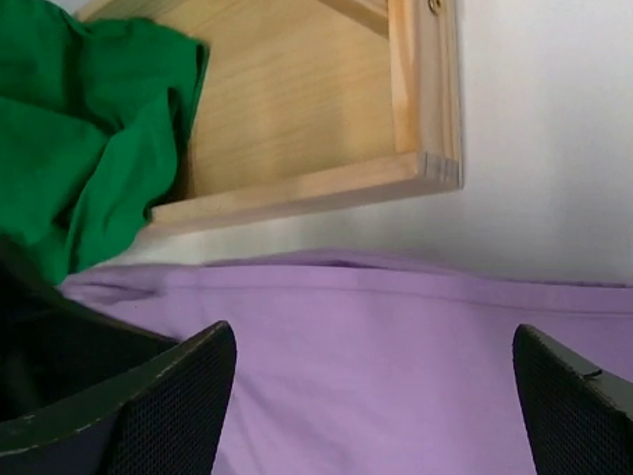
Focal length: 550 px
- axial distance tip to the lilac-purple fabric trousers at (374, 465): 4.4 cm
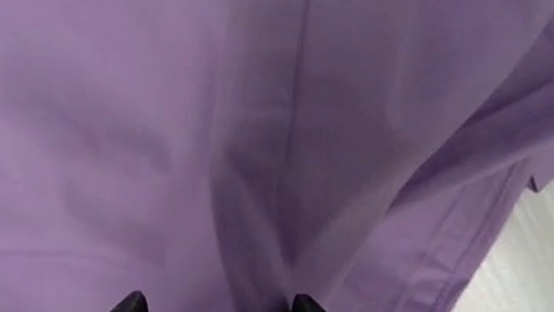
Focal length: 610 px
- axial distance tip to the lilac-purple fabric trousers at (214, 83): 8.8 cm
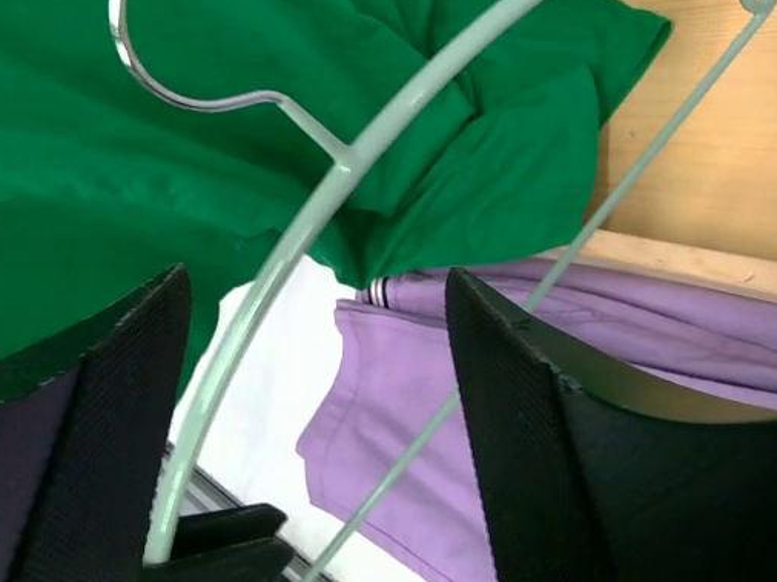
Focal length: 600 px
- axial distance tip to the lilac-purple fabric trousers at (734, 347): 7.9 cm
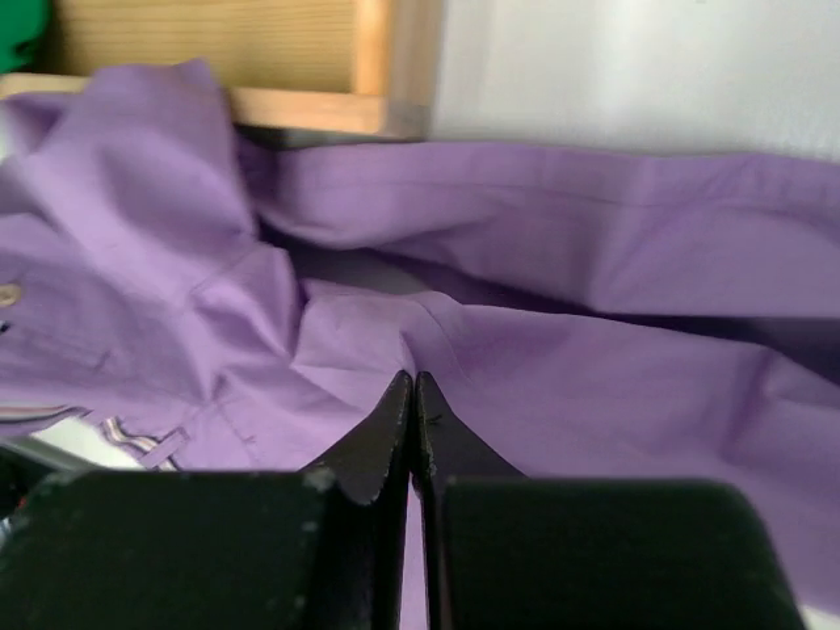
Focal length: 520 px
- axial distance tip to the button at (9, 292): 13.0 cm
